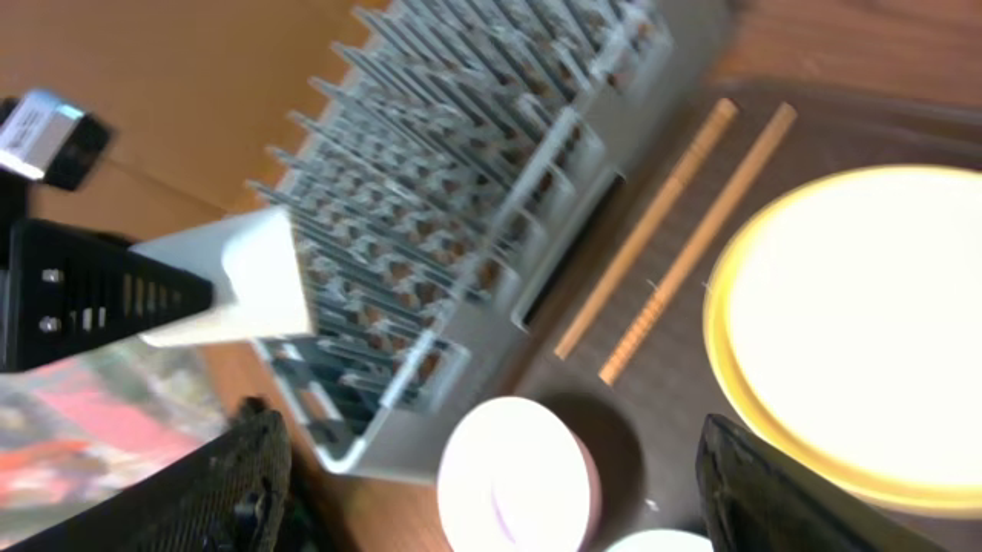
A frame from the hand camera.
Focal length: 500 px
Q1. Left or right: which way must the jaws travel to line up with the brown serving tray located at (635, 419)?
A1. right

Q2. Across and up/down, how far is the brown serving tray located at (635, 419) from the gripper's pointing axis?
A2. right by 103 mm; down by 165 mm

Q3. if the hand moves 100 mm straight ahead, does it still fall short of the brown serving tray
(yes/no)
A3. yes

